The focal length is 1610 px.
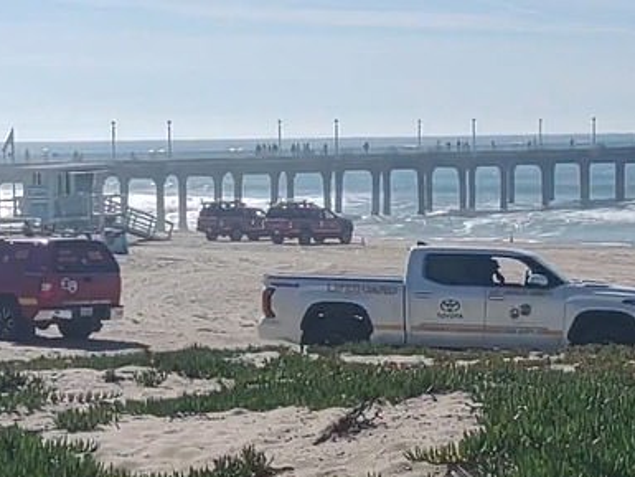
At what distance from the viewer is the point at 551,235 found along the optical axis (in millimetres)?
73244

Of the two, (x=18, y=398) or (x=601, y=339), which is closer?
(x=18, y=398)

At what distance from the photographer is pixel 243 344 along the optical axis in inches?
869

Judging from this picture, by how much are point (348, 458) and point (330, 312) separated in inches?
369

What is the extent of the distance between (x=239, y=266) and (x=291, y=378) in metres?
29.2

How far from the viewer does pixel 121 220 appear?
56.7 m

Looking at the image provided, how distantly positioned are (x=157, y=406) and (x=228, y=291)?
20966 millimetres

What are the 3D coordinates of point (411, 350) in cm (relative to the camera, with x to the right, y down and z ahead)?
(98, 117, 1675)

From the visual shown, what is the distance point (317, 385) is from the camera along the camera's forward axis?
12.1m

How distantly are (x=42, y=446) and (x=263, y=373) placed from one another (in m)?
4.49

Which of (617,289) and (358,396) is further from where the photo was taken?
(617,289)

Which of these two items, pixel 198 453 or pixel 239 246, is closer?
pixel 198 453

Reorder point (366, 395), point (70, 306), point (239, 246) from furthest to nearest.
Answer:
1. point (239, 246)
2. point (70, 306)
3. point (366, 395)

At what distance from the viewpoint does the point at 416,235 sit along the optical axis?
7630cm

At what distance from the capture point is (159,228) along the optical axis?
71.2m

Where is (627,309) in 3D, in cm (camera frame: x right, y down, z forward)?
(345, 79, 1796)

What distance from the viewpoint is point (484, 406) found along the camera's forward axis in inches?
397

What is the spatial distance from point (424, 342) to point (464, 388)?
678 cm

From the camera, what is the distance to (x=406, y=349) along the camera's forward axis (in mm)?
17074

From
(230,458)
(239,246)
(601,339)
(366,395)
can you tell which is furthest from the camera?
(239,246)

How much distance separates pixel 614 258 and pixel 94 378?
122 ft

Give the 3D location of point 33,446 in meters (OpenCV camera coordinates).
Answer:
(-1.60, 1.17, 9.05)

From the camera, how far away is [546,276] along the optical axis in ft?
59.8
